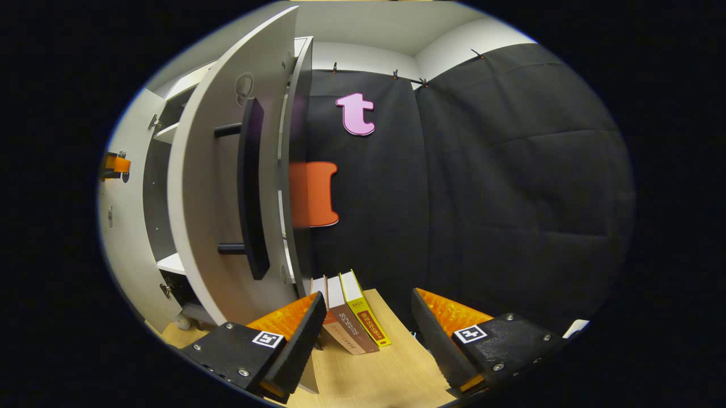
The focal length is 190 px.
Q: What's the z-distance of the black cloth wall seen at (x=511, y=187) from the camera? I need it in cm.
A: Roughly 45.6 cm from the viewpoint.
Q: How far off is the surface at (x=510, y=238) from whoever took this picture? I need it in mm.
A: The surface at (x=510, y=238) sits about 459 mm away.
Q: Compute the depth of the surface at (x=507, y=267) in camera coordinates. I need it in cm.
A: Its depth is about 45.5 cm.
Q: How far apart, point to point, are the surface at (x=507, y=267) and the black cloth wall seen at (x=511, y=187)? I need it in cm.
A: About 31.8 cm.
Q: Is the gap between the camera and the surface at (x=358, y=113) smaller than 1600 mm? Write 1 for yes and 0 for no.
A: 1
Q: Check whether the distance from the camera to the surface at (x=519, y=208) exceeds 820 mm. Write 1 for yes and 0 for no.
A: 0
